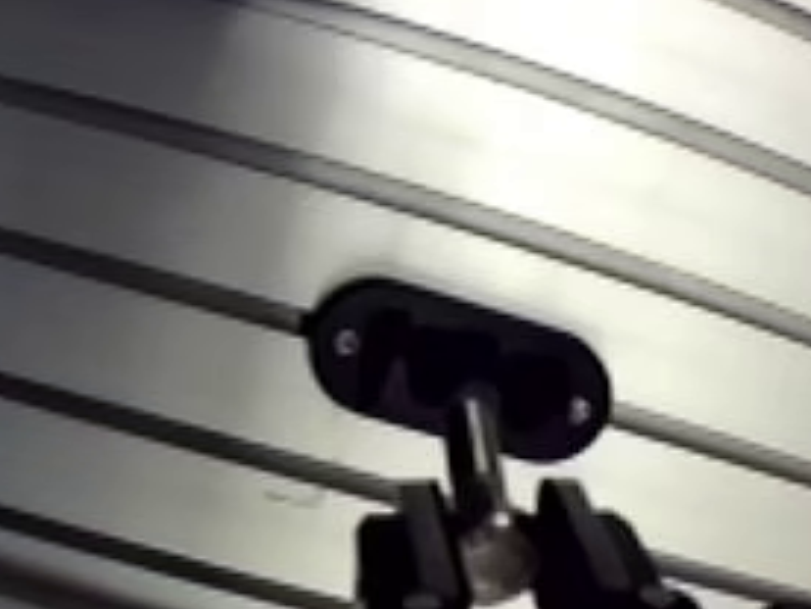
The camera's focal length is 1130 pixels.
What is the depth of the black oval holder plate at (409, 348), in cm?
37.8
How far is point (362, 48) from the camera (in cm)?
34.2
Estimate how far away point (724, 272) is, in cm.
36.2
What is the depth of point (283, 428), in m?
0.386
